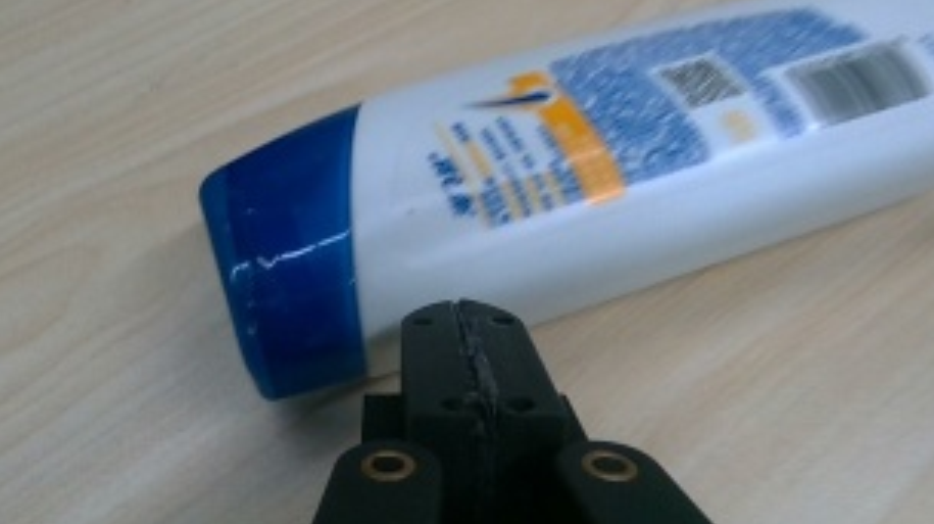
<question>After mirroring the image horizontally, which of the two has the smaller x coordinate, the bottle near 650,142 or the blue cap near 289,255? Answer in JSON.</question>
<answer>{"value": "the bottle"}</answer>
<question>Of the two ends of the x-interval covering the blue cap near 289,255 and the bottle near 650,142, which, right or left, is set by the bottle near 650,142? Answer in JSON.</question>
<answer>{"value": "right"}</answer>
